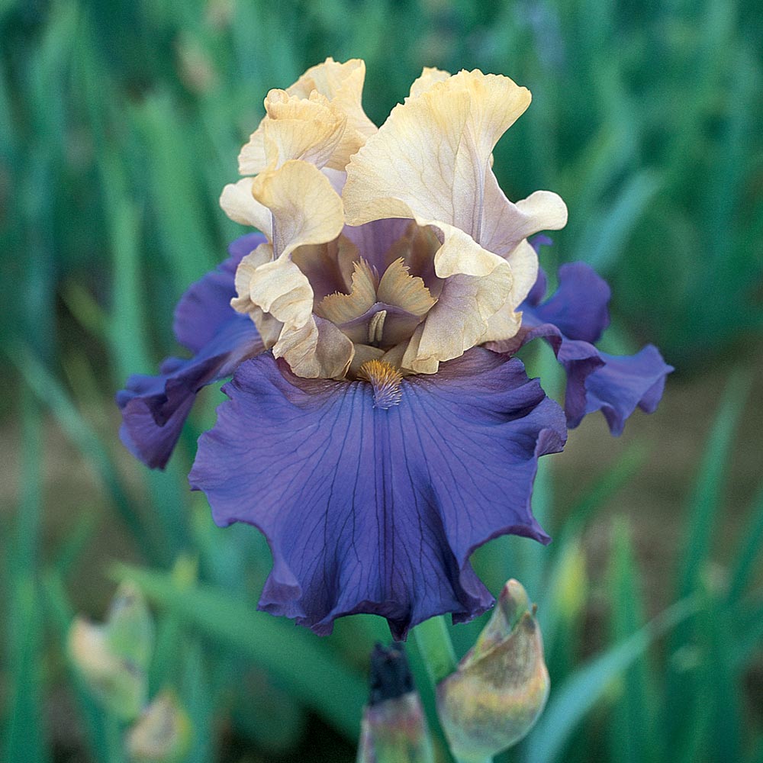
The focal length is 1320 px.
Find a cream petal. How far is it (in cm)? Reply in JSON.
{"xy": [435, 153], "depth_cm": 34.2}
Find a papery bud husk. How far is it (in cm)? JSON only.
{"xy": [116, 654], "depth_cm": 44.8}
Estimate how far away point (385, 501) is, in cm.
31.9
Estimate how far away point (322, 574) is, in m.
0.316
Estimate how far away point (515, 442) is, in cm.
32.3
